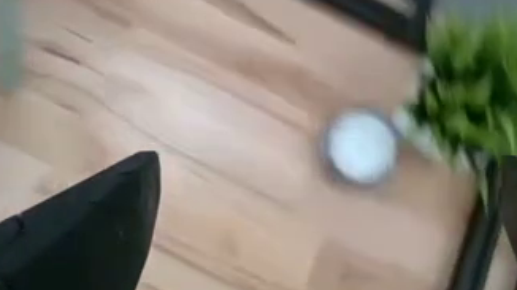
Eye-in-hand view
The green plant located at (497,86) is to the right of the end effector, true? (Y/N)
Y

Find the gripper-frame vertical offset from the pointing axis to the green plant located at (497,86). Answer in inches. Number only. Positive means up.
-2.0

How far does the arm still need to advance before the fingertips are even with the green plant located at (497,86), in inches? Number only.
7.4

